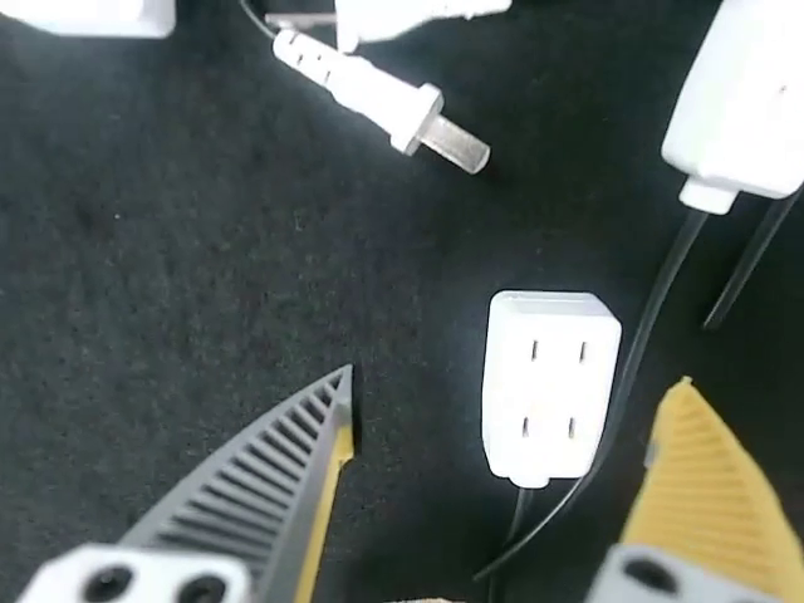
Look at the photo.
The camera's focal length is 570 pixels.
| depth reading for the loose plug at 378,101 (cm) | 12.1 |
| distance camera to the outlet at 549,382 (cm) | 14.3 |
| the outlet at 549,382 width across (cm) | 3.2 |
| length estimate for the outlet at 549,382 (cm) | 5.4 |
